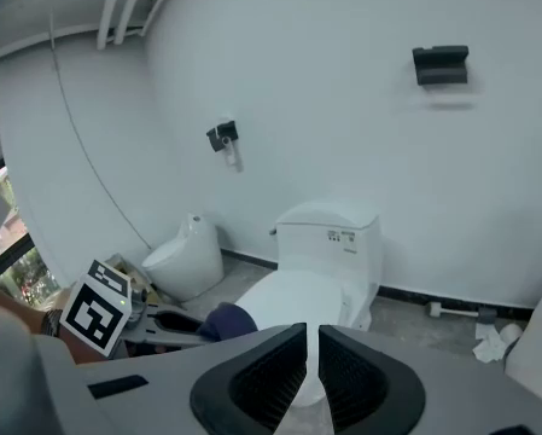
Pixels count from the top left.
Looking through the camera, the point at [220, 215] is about 1629mm away.
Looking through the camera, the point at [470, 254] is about 448mm away.
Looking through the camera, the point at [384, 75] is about 468mm away.
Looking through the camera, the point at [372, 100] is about 536mm away.
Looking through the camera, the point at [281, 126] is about 850mm away.
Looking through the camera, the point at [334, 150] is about 719mm away.
